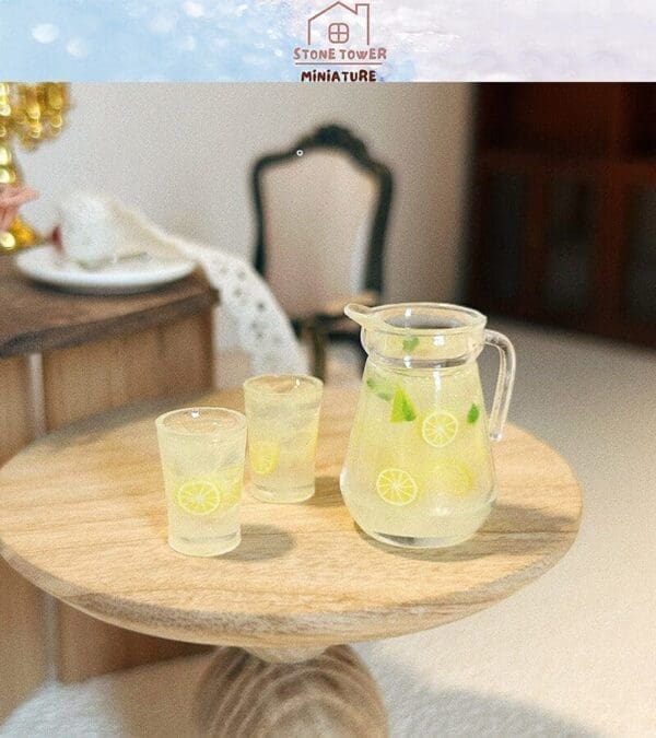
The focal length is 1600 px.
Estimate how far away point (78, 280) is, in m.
0.206
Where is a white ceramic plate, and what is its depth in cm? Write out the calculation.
Position in the image: (105, 277)
Edge pixels: (18, 268), (190, 272)
Size in the image = √((190 - 18)² + (272 - 268)²) = 172 px
Actual size ≈ 2.2 cm
Distance = focal length × actual size / size in the image = 1600 × 2.2 / 172 = 20.5 cm
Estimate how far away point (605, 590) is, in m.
0.254
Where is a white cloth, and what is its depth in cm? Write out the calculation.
Position in the image: (224, 274)
Edge pixels: (80, 194), (305, 362)
Size in the image = √((305 - 80)² + (362 - 194)²) = 281 px
Actual size ≈ 4.3 cm
Distance = focal length × actual size / size in the image = 1600 × 4.3 / 281 = 24.5 cm
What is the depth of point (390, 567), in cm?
14.9
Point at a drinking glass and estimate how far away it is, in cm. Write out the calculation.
Position in the image: (202, 478)
Edge pixels: (201, 408), (205, 555)
Size in the image = √((205 - 201)² + (555 - 408)²) = 147 px
Actual size ≈ 1.4 cm
Distance = focal length × actual size / size in the image = 1600 × 1.4 / 147 = 15.2 cm
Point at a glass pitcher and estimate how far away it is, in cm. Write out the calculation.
Position in the image: (423, 423)
Edge pixels: (414, 546), (432, 303)
Size in the image = √((432 - 414)² + (546 - 303)²) = 244 px
Actual size ≈ 2.3 cm
Distance = focal length × actual size / size in the image = 1600 × 2.3 / 244 = 15.1 cm
